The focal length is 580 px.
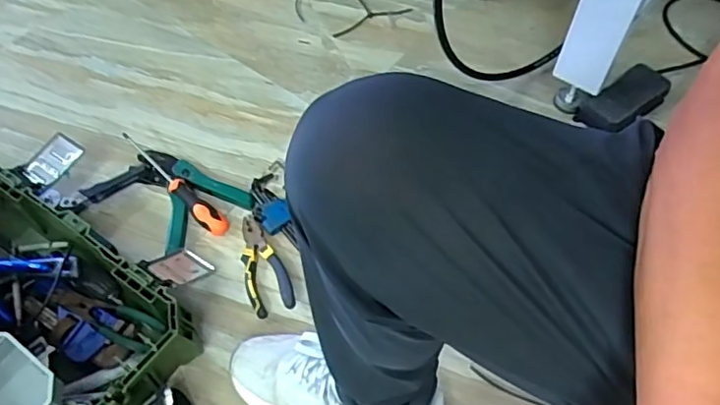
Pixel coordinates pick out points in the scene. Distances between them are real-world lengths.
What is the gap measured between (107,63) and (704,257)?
1.093 m

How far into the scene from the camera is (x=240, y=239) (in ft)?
2.821

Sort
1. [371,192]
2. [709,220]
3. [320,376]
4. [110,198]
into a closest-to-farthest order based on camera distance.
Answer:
[709,220], [371,192], [320,376], [110,198]

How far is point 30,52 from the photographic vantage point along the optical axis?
112.7 centimetres

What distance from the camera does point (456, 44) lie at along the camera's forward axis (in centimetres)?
114.5

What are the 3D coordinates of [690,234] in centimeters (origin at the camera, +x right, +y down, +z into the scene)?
(15.3, 1.5, 26.7)

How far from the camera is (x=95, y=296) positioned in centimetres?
76.9

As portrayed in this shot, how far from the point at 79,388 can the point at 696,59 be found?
117.1 centimetres

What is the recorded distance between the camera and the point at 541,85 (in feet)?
3.448

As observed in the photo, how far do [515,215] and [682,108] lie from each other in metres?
0.099

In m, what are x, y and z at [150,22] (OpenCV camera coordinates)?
(-0.427, -0.367, 1.179)

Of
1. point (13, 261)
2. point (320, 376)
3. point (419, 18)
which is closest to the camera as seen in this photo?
point (320, 376)

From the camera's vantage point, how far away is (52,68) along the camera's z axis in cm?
109.8

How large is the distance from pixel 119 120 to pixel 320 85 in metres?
0.359

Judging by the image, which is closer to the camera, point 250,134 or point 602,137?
point 602,137

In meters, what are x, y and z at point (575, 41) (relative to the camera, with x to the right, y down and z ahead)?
(0.341, -0.254, 0.914)

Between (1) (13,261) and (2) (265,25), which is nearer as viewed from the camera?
(1) (13,261)

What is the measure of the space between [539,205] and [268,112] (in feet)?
2.532

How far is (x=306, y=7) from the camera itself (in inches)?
47.45

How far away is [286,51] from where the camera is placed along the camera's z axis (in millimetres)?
1121

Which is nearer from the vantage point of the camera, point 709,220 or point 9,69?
point 709,220

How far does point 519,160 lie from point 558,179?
2.2 centimetres

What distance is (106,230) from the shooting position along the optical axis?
87.5 centimetres
